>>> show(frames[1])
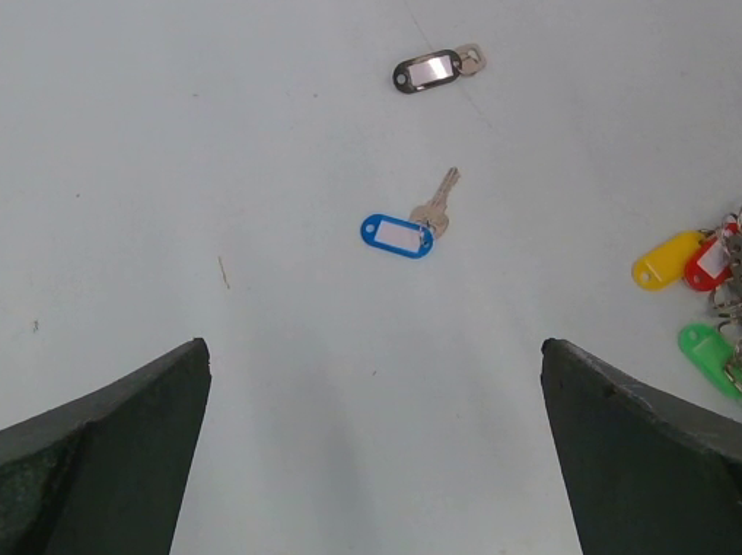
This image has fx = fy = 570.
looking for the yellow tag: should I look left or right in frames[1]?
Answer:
right
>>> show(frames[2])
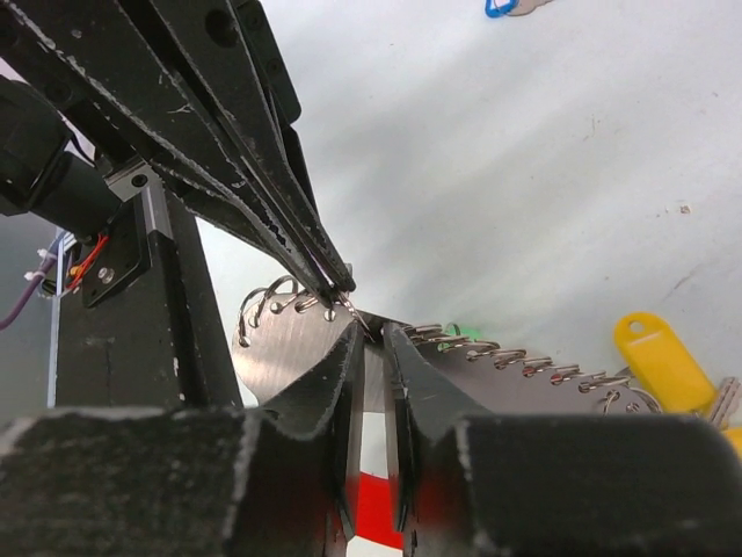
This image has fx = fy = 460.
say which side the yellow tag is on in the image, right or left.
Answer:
right
